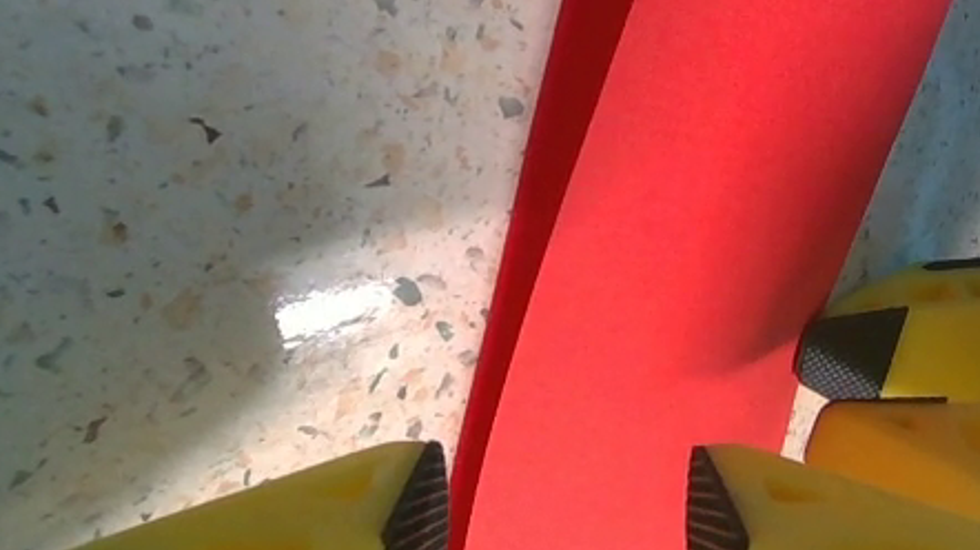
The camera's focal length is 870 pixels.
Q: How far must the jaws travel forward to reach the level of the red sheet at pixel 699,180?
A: approximately 5.8 cm
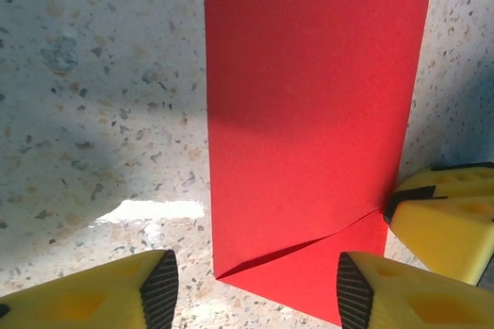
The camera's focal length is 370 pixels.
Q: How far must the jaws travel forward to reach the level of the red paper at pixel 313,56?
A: approximately 5.2 cm
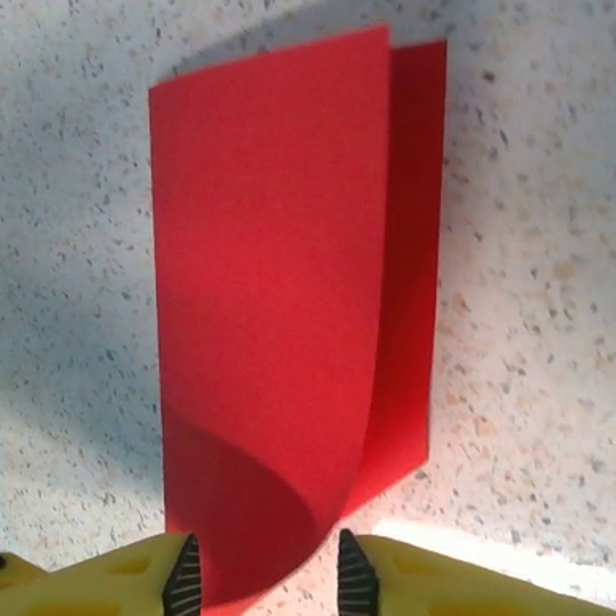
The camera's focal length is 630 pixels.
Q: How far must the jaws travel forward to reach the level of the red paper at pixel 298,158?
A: approximately 8.2 cm
